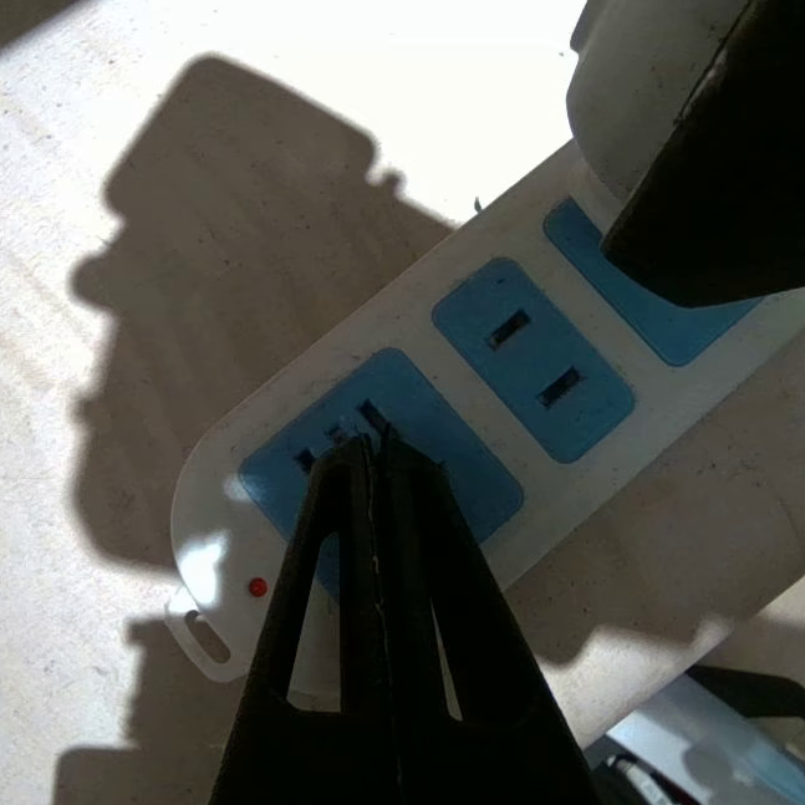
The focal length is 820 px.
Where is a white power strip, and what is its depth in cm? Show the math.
Location: (229, 543)
Opposite edges: (377, 293), (570, 529)
Apparent size = √((570 − 377)² + (529 − 293)²) = 305 px
Real size ≈ 5.6 cm
Distance from the camera = focal length × real size / apparent size = 820 × 5.6 / 305 = 15.1 cm
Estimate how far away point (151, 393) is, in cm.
17.8
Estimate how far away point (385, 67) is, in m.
0.187
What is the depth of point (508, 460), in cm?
14.6
